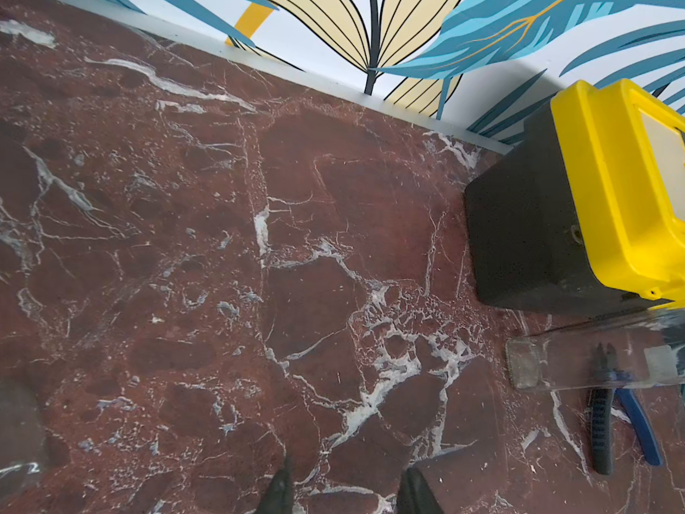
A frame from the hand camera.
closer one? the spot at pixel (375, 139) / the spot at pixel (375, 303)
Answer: The spot at pixel (375, 303).
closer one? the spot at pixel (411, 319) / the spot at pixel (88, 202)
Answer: The spot at pixel (88, 202).
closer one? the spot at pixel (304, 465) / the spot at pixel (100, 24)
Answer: The spot at pixel (304, 465).
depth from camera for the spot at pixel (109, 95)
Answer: Around 0.29 m.
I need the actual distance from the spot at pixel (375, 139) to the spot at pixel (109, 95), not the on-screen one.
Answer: Around 0.25 m.
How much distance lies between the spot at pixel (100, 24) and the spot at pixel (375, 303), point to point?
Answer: Around 0.32 m.
